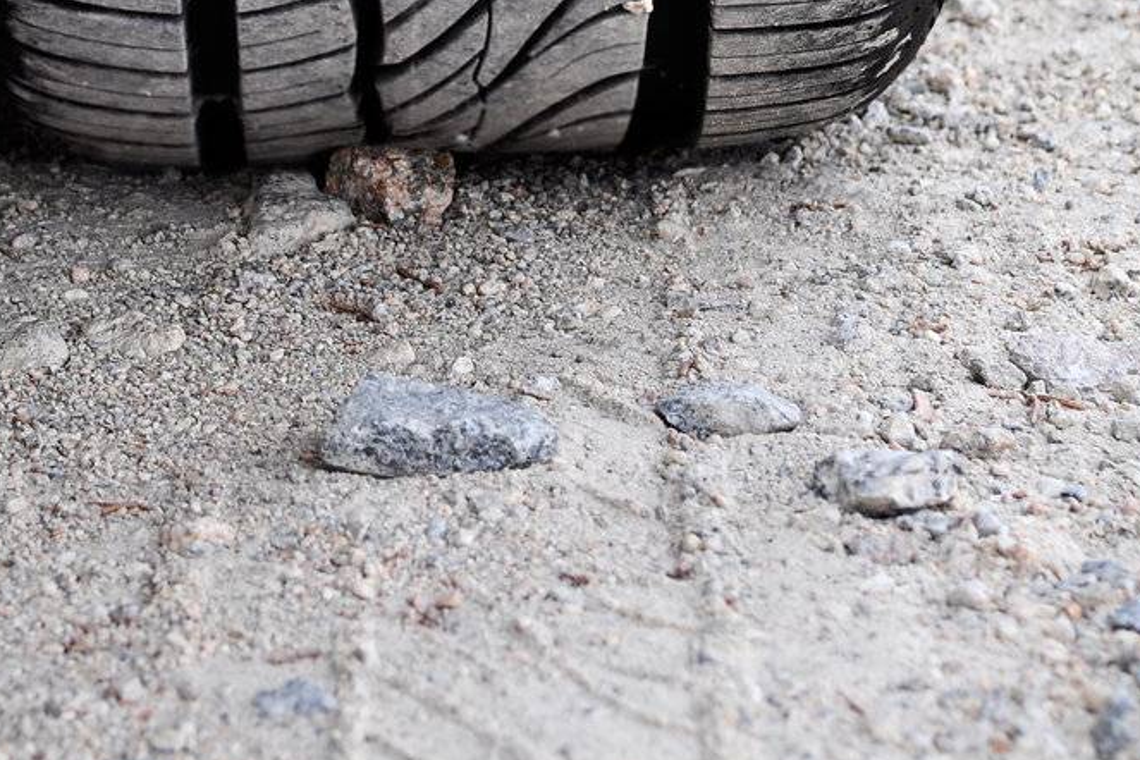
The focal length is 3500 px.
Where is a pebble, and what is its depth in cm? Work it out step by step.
Location: (434, 430)
Endpoints: (329, 430), (554, 432)
Size in the image = sqrt((554 - 329)^2 + (432 - 430)^2) = 225 px
True size: about 4.4 cm
Distance from the camera = focal length * true size / size in the image = 3500 * 4.4 / 225 = 68.4 cm
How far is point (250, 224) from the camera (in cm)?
75.7
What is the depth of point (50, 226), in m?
0.758
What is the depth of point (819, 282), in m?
0.742
